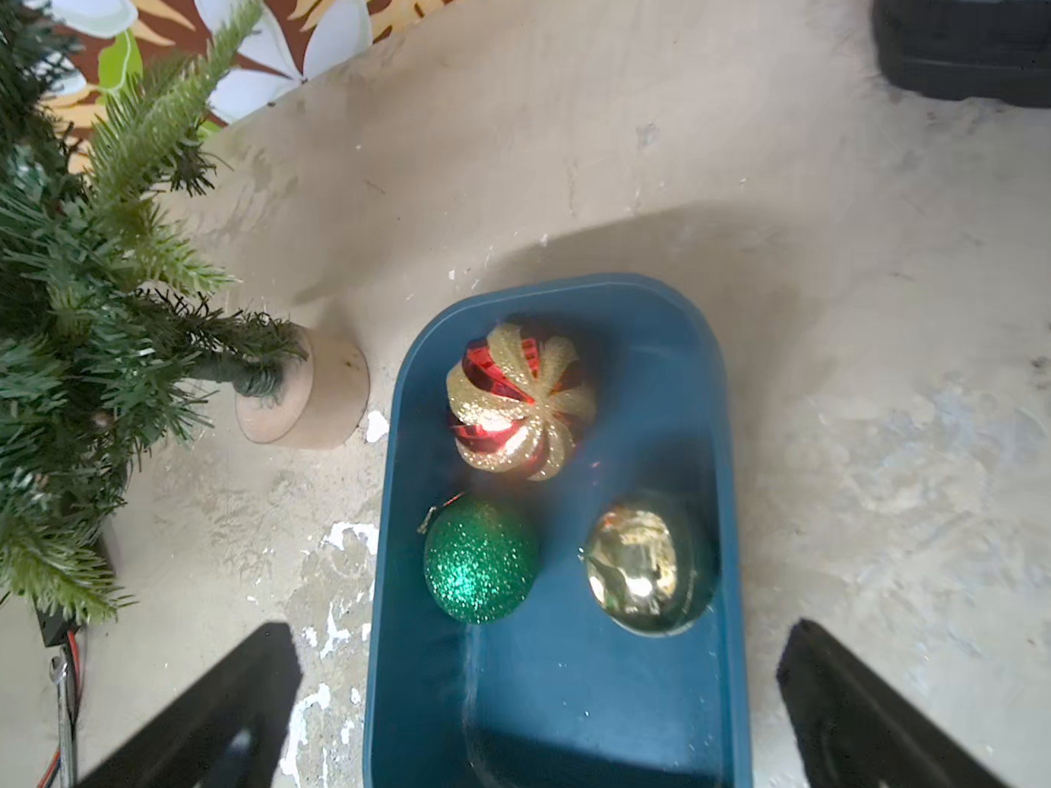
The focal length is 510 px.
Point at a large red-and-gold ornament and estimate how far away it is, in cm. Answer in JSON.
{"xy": [520, 396], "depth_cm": 22.8}
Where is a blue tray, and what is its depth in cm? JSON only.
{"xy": [540, 713], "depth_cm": 26.2}
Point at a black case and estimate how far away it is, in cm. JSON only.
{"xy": [1032, 7], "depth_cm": 18.7}
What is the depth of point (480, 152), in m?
0.371
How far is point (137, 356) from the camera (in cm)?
16.8
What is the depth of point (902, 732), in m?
0.063
